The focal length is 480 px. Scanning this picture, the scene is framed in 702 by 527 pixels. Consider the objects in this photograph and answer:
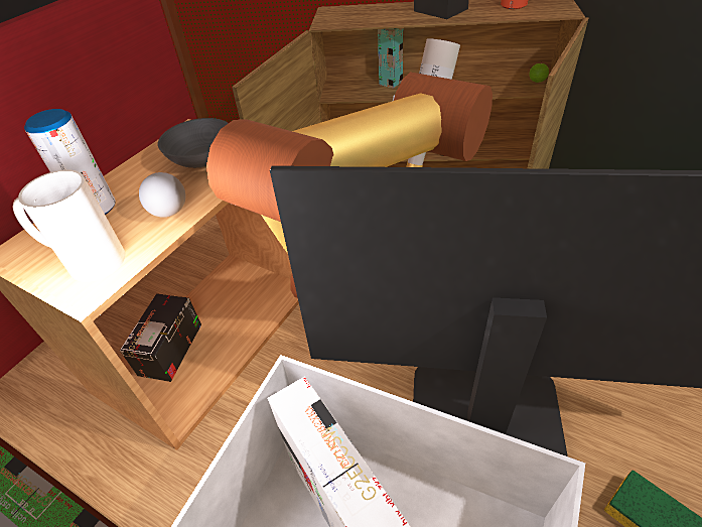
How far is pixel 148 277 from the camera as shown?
101.4 cm

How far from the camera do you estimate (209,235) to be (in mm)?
1100

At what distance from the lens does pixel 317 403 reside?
1.864 feet

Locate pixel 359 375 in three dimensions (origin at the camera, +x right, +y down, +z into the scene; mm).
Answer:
(13, 189, 810)

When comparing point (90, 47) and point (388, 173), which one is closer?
point (388, 173)

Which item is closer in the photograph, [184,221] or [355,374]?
[184,221]

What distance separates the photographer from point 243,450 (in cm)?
59.8

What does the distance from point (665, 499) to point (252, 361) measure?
63.2 centimetres

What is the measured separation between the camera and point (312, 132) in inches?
22.35

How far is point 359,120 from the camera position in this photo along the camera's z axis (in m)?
0.597

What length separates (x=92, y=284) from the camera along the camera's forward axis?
552 millimetres

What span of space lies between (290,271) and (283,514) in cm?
44.4

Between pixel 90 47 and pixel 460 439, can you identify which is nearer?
pixel 460 439

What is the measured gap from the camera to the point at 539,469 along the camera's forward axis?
1.823 feet

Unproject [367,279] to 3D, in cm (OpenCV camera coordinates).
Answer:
(1.8, 1.9, 55.7)

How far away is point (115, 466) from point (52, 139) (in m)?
0.483

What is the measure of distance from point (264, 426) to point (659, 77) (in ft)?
6.253
